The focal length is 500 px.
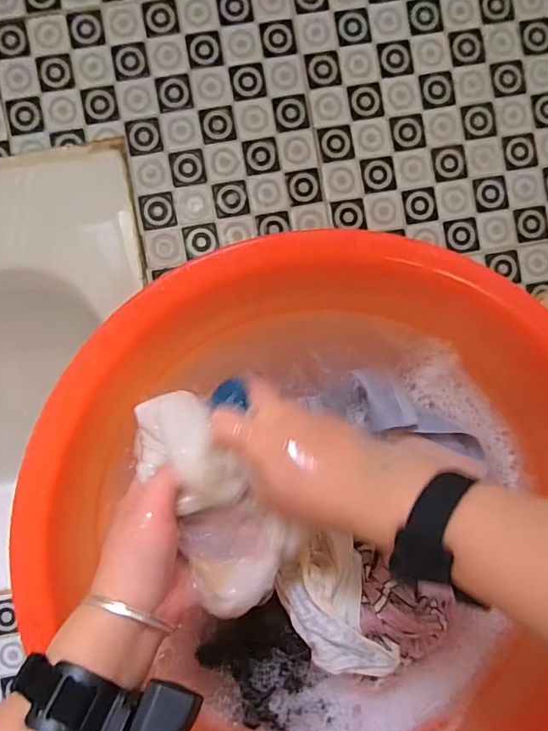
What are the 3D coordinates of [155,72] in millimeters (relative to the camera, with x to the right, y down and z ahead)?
(-114, -269, 543)

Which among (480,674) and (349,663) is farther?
(480,674)

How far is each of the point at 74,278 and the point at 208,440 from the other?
0.271 meters

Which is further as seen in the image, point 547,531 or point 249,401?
point 249,401

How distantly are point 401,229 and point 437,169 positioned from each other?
0.228ft

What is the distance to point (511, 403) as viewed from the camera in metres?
0.433

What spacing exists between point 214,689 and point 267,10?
0.645 metres

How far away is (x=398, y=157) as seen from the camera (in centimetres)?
54.1

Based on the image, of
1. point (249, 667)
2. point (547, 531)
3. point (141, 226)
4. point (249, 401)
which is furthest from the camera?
point (141, 226)

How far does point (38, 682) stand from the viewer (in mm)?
241

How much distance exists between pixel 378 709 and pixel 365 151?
1.738 feet

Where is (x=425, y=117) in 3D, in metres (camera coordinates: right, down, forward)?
(0.149, -0.233, 0.547)

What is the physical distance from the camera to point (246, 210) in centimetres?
52.6

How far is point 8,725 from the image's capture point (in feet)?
0.741

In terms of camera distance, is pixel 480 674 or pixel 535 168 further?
pixel 535 168

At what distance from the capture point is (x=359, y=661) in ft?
1.209

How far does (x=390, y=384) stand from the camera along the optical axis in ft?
1.485

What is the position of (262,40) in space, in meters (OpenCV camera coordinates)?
(-0.011, -0.302, 0.553)

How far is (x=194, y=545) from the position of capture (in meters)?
0.328

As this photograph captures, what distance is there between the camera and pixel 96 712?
0.243 m

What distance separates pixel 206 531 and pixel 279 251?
0.208m

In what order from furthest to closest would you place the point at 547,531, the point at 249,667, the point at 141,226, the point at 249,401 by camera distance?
the point at 141,226, the point at 249,667, the point at 249,401, the point at 547,531
